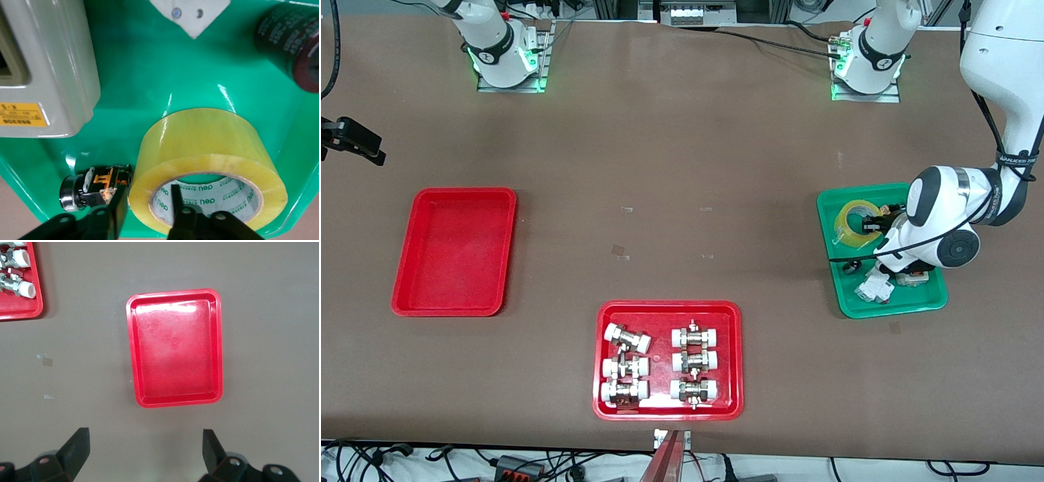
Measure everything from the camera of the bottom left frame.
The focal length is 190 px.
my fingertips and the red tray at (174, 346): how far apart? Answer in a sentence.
The red tray at (174, 346) is 43.6 centimetres away.

